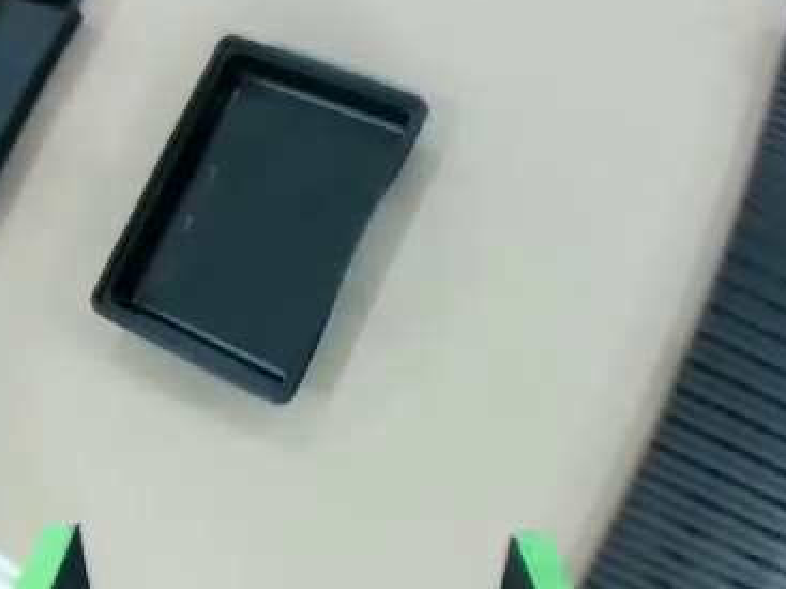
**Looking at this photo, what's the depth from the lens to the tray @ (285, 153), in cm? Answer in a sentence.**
The tray @ (285, 153) has a depth from the camera of 46.2 cm.

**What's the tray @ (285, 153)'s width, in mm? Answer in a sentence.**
The tray @ (285, 153) is roughly 130 mm across.

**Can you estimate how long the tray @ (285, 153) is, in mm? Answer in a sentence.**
At its longest, the tray @ (285, 153) measures roughly 190 mm.

